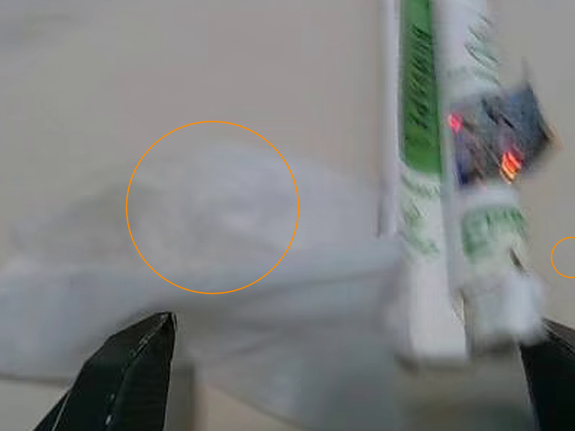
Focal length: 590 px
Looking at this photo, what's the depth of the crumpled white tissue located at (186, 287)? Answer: 104 mm
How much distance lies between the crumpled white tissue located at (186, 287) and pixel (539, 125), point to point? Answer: 88 mm
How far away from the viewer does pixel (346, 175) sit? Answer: 134 mm
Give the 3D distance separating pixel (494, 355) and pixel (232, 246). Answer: 53 mm
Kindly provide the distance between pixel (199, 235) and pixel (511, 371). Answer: 64 mm
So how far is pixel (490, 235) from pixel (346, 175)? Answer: 38 mm
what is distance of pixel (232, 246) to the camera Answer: 110 mm
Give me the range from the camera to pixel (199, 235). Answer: 112 mm
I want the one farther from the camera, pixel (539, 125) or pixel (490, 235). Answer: pixel (539, 125)
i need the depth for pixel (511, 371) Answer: 106 mm
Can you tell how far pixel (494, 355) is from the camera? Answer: 108 mm
